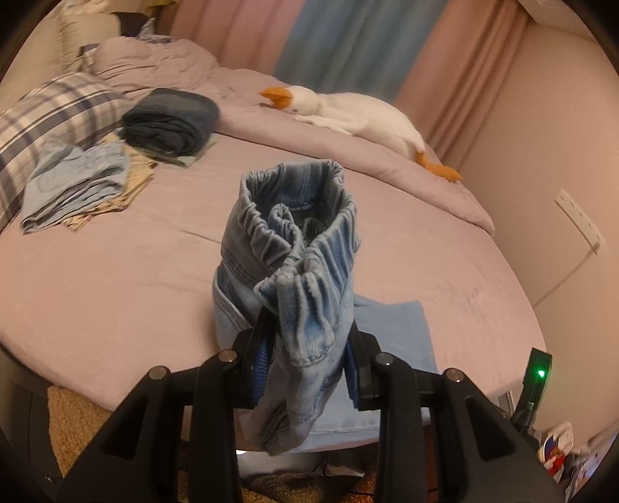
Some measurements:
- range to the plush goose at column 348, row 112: 79.3 centimeters
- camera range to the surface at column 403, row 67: 107.7 centimeters
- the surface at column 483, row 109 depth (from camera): 115.2 centimeters
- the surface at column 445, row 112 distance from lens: 126.2 centimeters
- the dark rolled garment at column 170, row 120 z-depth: 37.4 centimeters
